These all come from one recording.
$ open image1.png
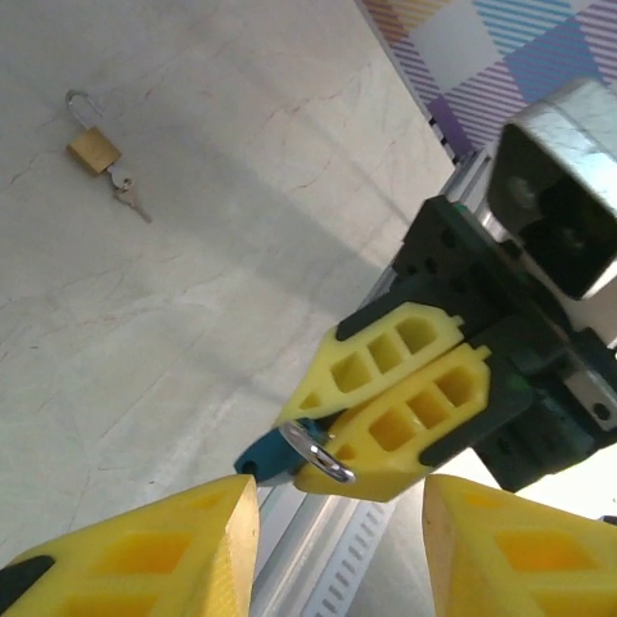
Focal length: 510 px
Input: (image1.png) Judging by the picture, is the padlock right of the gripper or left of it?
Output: Left
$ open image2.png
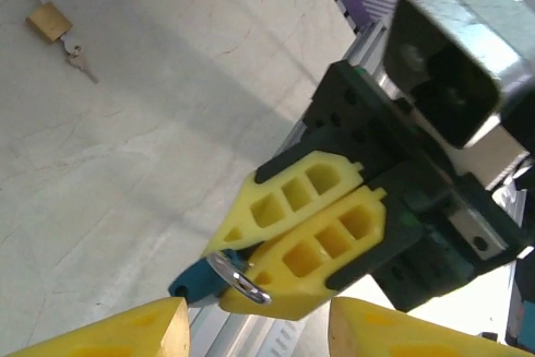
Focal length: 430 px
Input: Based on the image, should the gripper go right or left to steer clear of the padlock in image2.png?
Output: Right
